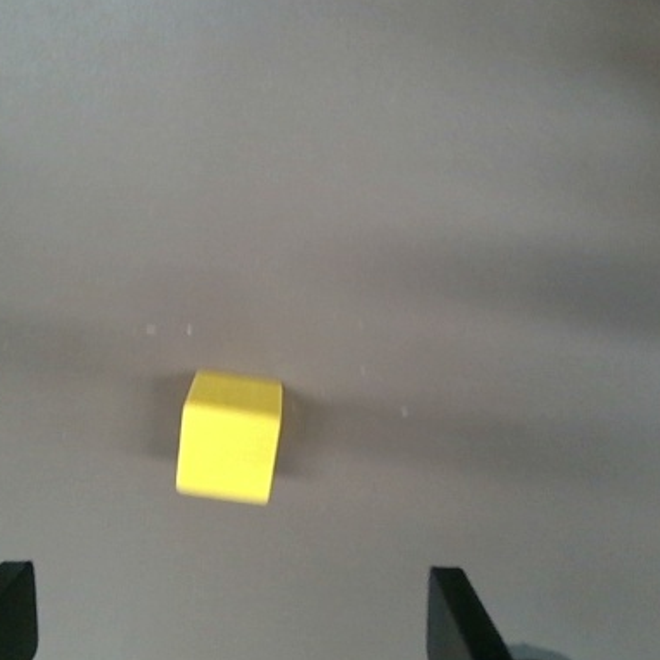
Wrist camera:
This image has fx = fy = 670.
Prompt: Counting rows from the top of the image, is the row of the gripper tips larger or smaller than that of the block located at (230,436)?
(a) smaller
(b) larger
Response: (b) larger

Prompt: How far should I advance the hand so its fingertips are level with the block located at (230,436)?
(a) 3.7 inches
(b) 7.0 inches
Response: (b) 7.0 inches

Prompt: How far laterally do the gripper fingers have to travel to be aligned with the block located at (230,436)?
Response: 0.6 inches left

